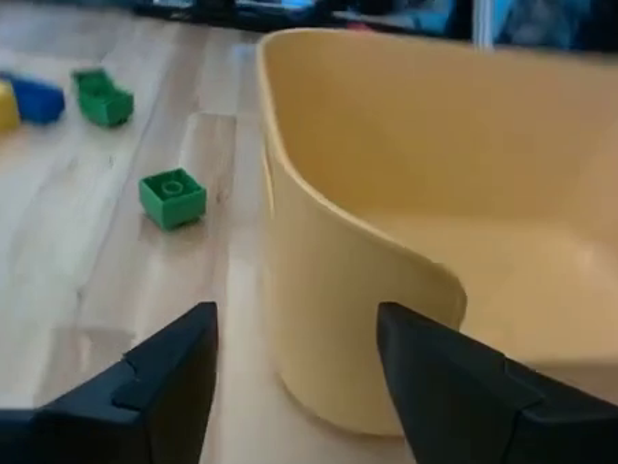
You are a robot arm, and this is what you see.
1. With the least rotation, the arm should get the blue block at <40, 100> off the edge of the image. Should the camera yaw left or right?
right
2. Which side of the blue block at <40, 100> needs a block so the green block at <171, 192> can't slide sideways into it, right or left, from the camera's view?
right
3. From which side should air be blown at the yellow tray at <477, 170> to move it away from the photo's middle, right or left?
left
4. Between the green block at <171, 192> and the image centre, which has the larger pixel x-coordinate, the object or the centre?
the centre
